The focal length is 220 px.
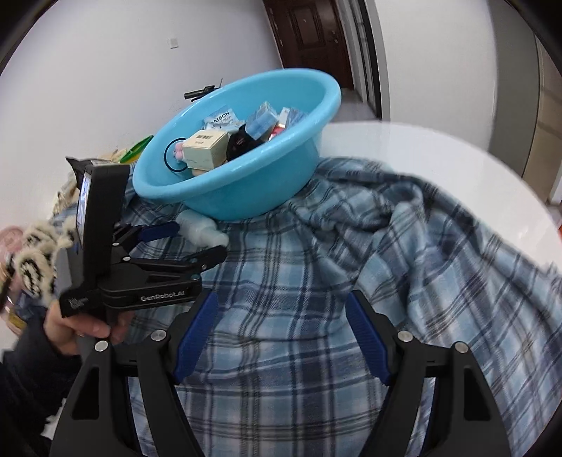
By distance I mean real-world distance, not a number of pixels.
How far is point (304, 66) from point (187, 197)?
416.6cm

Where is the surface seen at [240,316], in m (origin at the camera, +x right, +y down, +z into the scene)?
(-0.036, 0.074, 0.185)

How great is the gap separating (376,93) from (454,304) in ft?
8.60

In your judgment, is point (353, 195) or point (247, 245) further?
point (247, 245)

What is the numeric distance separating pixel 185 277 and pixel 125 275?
1.92 inches

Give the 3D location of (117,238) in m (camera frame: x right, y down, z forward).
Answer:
(-0.173, 0.003, 0.182)

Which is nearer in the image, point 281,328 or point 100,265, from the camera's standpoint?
point 100,265

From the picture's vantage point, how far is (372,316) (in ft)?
0.28

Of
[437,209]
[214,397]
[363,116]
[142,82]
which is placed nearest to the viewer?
[214,397]

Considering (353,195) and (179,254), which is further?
(179,254)

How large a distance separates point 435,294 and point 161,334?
7.04 inches

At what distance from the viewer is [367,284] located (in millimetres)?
155

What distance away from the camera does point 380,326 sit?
78 millimetres

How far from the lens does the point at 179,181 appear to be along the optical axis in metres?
0.32

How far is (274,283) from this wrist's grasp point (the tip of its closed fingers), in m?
0.08

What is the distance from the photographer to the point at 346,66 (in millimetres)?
2812

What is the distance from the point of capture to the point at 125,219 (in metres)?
0.30

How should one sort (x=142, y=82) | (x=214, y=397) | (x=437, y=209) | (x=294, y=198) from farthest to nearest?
(x=142, y=82) > (x=294, y=198) > (x=437, y=209) > (x=214, y=397)

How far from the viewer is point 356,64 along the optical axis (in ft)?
7.61

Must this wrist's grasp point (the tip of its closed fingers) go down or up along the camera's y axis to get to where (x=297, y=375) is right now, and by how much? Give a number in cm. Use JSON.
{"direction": "down", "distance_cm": 7.5}

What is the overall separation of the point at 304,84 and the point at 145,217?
1.088ft

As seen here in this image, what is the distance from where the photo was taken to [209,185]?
16.6 centimetres

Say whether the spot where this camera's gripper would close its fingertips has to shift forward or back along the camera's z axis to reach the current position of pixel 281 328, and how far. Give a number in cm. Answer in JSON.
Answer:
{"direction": "forward", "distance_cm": 4.0}

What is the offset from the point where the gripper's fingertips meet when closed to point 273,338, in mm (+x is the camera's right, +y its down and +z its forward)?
(-7, 49, 36)

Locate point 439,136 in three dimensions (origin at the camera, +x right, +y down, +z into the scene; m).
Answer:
(0.340, -0.211, 0.328)

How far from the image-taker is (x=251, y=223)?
27.5cm

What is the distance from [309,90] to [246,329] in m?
0.31
